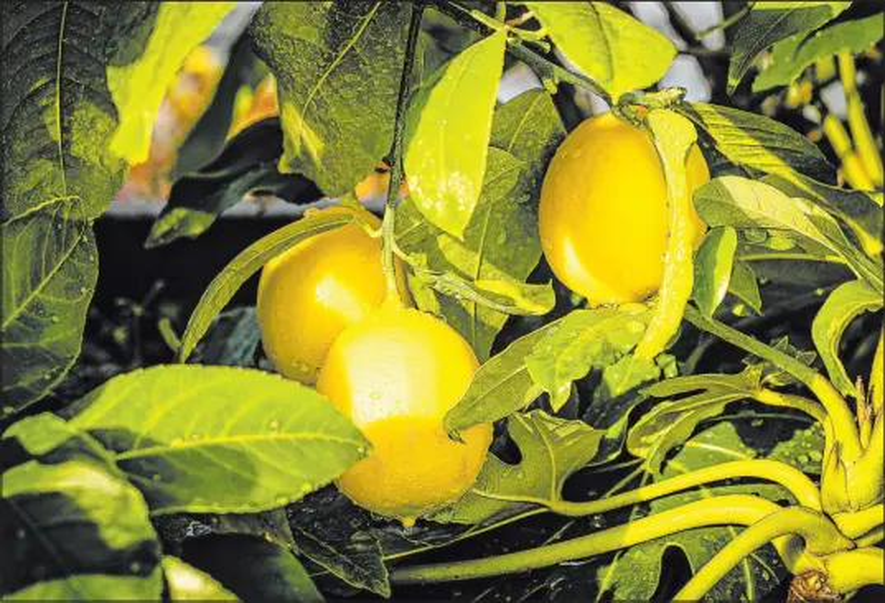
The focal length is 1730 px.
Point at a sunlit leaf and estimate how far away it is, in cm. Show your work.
Pixel: (220, 439)
Edges: (71, 419), (365, 452)
Span in pixels = √((365 − 71)² + (452 − 419)²) = 296 px
Actual span ≈ 9.6 cm
Distance = focal length × actual span / span in pixels = 1730 × 9.6 / 296 = 56.1 cm
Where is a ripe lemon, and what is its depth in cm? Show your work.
Pixel: (404, 412)
Edges: (388, 308), (422, 514)
Span in pixels = √((422 − 388)² + (514 − 308)²) = 209 px
Actual span ≈ 7.6 cm
Distance = focal length × actual span / span in pixels = 1730 × 7.6 / 209 = 62.9 cm
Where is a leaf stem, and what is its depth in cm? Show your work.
Pixel: (608, 541)
Edges: (391, 580), (780, 508)
Span in pixels = √((780 − 391)² + (580 − 508)²) = 396 px
Actual span ≈ 16.0 cm
Distance = focal length × actual span / span in pixels = 1730 × 16.0 / 396 = 69.9 cm
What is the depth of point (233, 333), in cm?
93.5
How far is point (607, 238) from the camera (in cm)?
66.0
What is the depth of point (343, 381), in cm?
63.0
